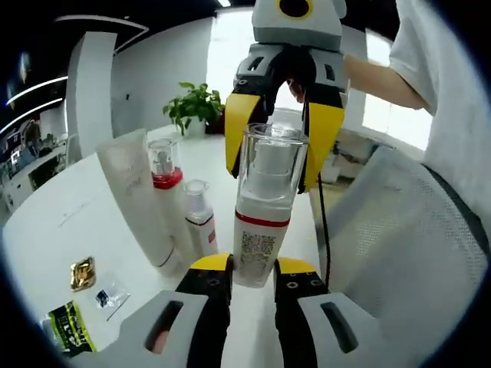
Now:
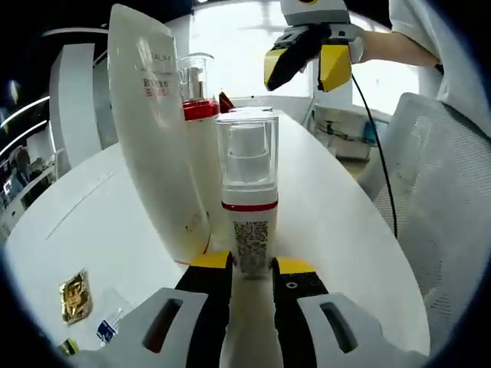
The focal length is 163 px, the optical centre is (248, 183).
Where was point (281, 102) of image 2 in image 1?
[292, 116]
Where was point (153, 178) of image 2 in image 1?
[137, 230]
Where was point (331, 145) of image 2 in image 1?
[335, 164]
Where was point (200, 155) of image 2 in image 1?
[166, 210]
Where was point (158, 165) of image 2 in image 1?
[139, 225]
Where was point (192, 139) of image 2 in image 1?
[161, 203]
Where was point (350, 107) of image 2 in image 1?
[360, 128]
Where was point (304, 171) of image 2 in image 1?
hidden
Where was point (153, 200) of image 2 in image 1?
[138, 237]
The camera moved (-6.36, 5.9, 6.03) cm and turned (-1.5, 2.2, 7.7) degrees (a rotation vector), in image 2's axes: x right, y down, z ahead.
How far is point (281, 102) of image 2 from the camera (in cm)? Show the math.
Match in image 1: (292, 116)
Lens distortion: too large to triangulate
Depth ≈ 208.5 cm
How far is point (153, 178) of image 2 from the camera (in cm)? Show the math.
Match in image 1: (137, 230)
Lens distortion: too large to triangulate
Depth ≈ 6.4 cm
